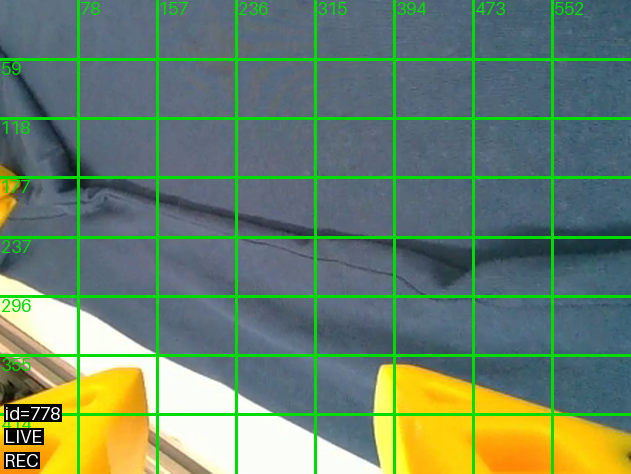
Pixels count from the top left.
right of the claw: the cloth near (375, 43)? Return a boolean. true
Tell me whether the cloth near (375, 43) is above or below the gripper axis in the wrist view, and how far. 2.6 cm up
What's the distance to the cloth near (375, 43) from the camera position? roughly 19.9 cm
